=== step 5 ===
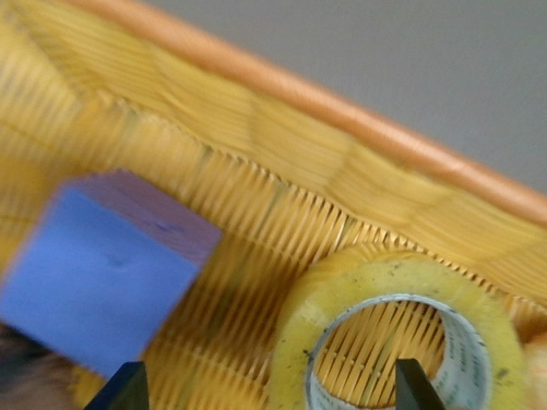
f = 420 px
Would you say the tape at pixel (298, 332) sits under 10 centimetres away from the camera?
no
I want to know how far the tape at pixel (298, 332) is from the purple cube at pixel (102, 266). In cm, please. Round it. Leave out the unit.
8
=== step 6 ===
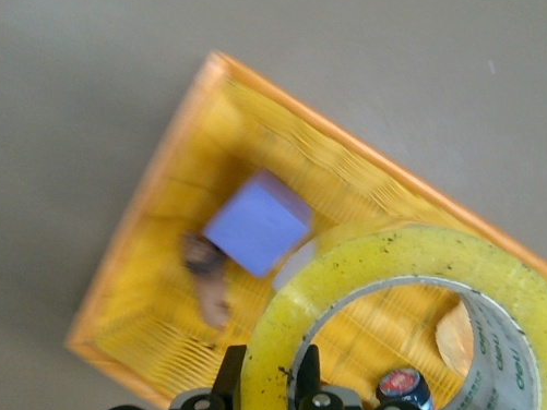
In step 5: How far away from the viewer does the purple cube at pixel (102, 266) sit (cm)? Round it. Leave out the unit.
17
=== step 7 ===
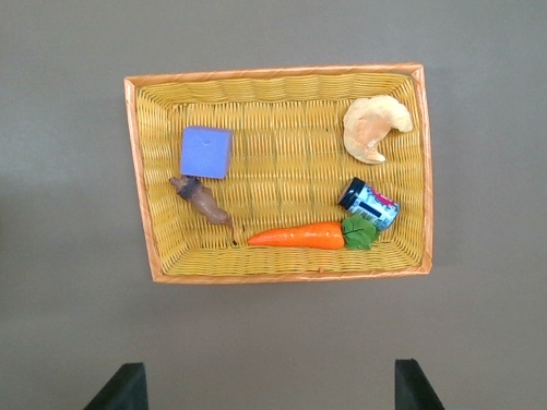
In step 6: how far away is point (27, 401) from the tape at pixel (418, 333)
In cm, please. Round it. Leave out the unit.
39
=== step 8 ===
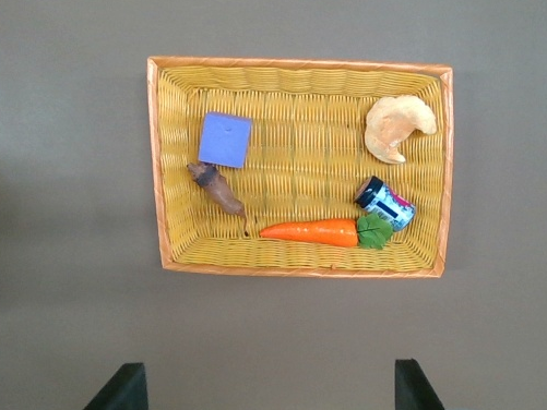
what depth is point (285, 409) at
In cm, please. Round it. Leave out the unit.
65
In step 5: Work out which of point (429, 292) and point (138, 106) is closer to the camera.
point (429, 292)
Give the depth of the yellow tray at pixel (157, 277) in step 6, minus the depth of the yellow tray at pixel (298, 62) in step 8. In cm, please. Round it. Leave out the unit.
-10
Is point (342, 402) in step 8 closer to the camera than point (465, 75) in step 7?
no
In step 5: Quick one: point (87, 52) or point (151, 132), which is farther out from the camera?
point (151, 132)
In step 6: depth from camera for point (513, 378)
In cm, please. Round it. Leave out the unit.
14
